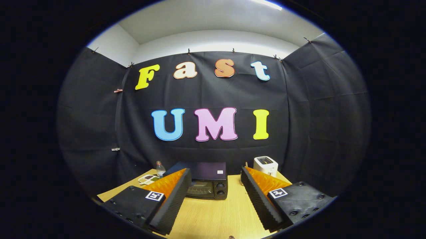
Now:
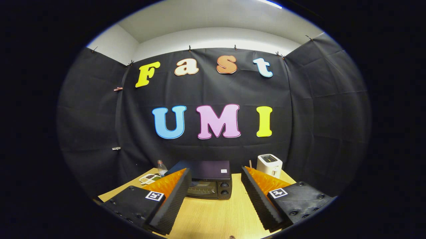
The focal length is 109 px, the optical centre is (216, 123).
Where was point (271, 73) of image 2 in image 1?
[268, 77]
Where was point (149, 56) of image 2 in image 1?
[149, 58]
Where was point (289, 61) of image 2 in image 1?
[286, 64]
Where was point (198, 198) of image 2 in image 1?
[195, 198]
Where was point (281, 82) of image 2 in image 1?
[278, 85]
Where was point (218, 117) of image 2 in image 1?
[215, 119]
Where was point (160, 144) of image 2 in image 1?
[159, 146]
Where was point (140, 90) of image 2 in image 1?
[140, 92]
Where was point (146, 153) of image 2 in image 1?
[145, 154]
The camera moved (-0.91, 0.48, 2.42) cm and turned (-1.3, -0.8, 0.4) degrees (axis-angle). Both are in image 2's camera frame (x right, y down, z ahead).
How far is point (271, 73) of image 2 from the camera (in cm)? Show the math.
Match in image 1: (268, 77)
Lens distortion: too large to triangulate
Estimated depth ≈ 93.1 cm
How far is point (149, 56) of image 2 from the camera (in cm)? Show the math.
Match in image 1: (149, 58)
Lens distortion: too large to triangulate
Estimated depth ≈ 95.4 cm
